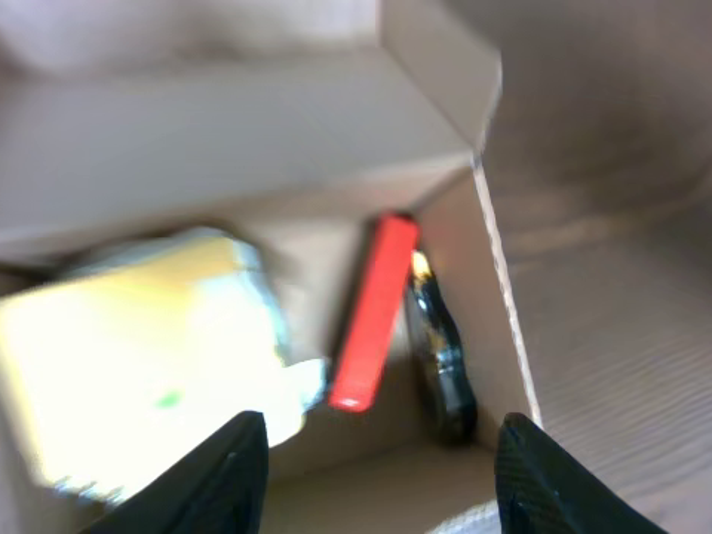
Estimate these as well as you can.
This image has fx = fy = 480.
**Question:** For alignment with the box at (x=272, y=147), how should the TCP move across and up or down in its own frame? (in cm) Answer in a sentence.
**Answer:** You point straight at the box after moving 4.3 cm to the left and 3.0 cm up.

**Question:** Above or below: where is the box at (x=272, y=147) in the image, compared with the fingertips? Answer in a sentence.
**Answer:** In the image, the box at (x=272, y=147) is above the fingertips.

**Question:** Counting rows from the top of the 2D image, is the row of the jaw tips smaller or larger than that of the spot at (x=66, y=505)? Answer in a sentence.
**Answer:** The row number is smaller for the jaw tips.

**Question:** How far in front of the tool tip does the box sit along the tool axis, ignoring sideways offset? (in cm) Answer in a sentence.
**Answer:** To be level with the box, the gripper must still advance 12.7 cm.

